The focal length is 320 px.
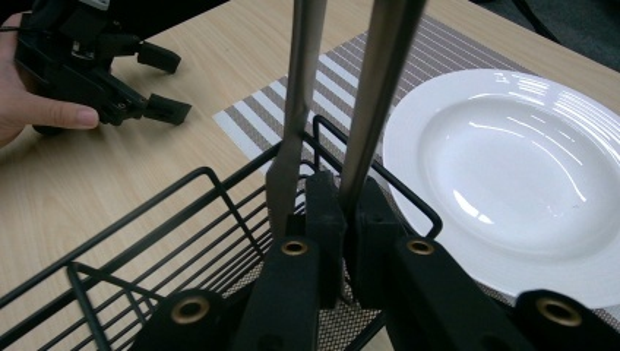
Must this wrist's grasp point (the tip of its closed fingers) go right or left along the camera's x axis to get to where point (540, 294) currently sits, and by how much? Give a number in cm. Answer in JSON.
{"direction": "right", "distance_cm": 3.4}

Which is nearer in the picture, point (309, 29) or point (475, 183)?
point (309, 29)

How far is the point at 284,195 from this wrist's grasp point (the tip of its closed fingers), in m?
0.051

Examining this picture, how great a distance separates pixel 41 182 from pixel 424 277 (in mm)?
349

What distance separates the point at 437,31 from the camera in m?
0.385

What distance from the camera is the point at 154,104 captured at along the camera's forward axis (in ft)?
0.939

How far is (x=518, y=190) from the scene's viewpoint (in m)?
0.260

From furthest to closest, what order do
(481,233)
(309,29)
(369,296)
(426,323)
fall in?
(481,233) > (309,29) > (369,296) > (426,323)

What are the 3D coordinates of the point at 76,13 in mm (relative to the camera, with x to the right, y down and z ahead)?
(-170, -119, 231)

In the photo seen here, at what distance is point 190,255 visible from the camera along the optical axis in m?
0.250

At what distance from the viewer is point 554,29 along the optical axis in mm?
1344

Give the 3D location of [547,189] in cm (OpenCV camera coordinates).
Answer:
(19.7, 1.1, 26.0)

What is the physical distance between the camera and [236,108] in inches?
12.97

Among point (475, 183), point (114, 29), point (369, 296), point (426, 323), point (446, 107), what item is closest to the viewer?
point (426, 323)

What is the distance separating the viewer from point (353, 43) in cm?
37.7

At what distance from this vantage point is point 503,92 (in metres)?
0.288

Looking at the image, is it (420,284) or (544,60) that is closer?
(420,284)

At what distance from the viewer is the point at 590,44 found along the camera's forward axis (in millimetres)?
1286

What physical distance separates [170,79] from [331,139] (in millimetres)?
201

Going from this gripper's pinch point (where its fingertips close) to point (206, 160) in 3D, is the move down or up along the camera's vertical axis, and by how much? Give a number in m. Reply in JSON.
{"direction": "up", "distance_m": 0.024}

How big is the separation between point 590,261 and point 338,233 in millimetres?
227

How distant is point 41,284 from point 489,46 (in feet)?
1.618

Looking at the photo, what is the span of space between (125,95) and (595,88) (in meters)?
0.461

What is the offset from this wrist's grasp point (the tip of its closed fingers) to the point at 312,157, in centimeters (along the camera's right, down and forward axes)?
(-0.6, -2.6, 18.2)

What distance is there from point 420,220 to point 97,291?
9.54 inches

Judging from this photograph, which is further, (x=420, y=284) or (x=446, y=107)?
(x=446, y=107)

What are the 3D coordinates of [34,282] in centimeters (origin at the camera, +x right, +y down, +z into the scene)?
(-8.4, 3.3, 9.7)
